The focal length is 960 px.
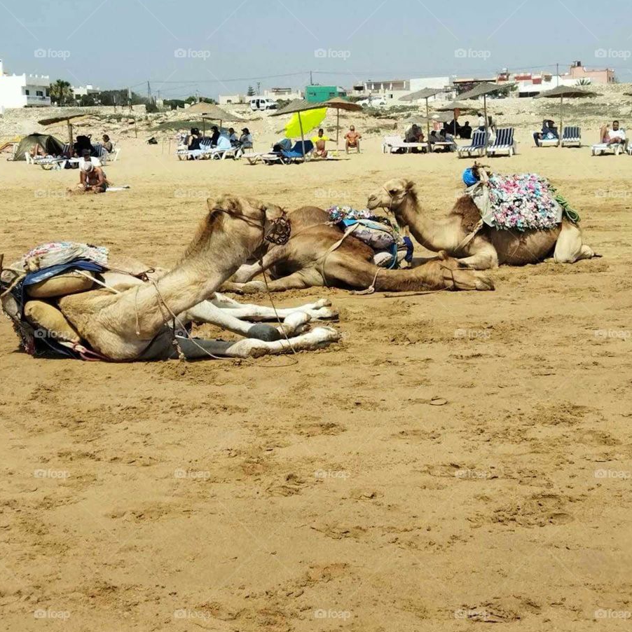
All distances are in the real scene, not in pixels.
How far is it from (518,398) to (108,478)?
2857mm

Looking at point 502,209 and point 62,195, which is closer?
point 502,209

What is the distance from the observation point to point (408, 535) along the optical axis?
4743 mm

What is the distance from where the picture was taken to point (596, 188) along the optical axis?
20497mm

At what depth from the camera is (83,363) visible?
311 inches

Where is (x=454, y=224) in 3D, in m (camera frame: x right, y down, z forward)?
(1.61, -1.06, 11.12)

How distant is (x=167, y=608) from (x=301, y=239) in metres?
6.58

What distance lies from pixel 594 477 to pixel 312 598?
1.91 m

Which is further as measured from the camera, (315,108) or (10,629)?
(315,108)

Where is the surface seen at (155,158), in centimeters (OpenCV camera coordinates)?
(-636, -625, 3811)

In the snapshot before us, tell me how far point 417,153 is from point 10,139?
27.4m

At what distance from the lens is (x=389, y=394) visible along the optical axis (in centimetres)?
688

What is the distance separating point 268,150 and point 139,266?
33067 mm

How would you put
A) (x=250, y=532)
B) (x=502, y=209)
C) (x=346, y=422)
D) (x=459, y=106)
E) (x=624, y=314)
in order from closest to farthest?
(x=250, y=532) → (x=346, y=422) → (x=624, y=314) → (x=502, y=209) → (x=459, y=106)

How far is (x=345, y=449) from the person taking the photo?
5866mm

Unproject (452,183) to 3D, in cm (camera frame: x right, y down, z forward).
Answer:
(322, -312, 2266)

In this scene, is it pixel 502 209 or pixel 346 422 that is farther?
pixel 502 209

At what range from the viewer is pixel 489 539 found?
467cm

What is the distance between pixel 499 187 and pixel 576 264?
1399mm

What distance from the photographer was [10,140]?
51190mm

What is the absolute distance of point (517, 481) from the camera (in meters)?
5.30

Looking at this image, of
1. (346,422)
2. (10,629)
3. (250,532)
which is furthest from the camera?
(346,422)

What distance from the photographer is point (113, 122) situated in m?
56.6
